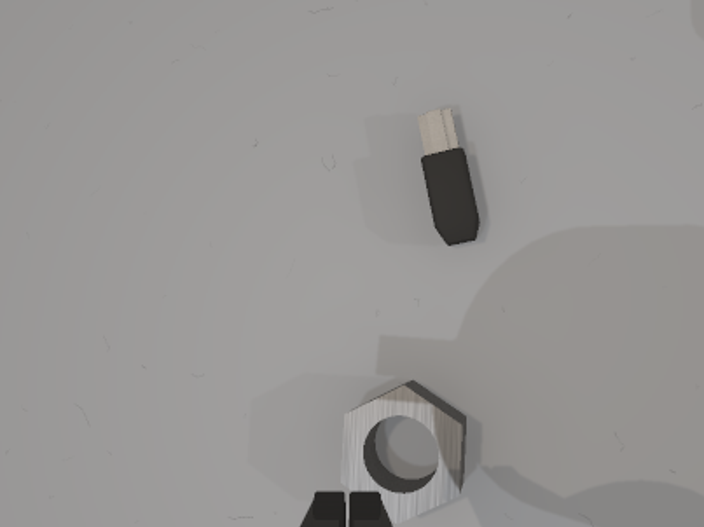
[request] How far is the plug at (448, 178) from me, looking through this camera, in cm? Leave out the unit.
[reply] 24.5
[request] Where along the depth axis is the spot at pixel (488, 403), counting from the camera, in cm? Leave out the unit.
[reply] 25.2
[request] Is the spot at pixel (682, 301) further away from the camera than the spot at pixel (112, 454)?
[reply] No
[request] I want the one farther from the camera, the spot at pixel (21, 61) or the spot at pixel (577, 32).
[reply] spot at pixel (21, 61)
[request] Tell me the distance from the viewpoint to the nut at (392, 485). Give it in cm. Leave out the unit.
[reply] 24.3
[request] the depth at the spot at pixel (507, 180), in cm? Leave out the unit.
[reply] 25.5
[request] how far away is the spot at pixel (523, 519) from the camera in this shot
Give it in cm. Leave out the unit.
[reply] 24.7
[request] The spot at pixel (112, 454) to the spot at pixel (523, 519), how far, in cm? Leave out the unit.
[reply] 15.4
